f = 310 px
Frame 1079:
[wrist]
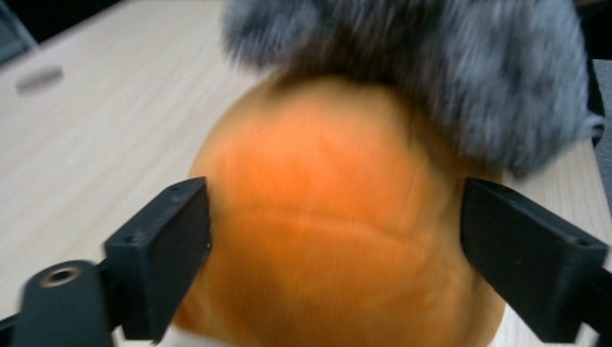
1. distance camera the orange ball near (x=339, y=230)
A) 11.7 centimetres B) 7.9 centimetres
B
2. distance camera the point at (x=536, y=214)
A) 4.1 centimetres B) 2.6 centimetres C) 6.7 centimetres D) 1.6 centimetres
C
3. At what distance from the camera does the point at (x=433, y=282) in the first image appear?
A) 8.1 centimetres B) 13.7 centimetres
A
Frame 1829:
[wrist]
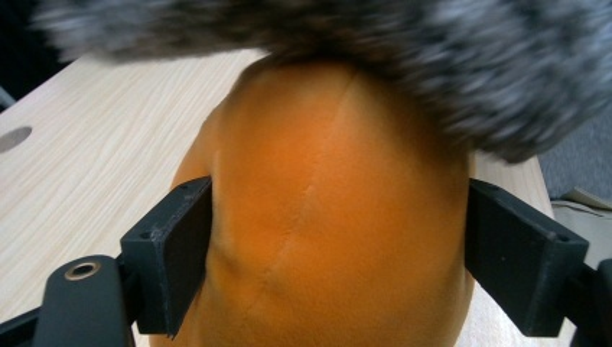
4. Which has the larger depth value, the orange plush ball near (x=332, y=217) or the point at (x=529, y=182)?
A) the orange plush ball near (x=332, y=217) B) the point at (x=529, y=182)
B
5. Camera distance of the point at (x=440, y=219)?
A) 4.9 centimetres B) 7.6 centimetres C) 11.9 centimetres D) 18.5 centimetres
B
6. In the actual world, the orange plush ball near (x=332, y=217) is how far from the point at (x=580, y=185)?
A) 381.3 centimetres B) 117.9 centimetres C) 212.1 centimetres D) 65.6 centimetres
B
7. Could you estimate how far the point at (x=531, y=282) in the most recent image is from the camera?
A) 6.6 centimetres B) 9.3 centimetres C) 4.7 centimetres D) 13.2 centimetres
A
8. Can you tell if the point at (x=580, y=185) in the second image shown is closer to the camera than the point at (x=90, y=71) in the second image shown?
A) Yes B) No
B
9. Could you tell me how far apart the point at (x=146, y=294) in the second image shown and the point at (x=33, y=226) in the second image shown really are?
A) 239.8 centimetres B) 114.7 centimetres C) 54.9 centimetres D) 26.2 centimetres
D
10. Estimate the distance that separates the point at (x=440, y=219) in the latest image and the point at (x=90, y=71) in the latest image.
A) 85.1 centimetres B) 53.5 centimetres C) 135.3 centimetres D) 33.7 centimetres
B
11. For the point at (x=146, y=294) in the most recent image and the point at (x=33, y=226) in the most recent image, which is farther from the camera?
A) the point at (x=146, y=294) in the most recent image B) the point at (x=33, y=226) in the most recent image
B
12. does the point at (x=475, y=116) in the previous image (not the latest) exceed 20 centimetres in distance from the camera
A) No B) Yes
A
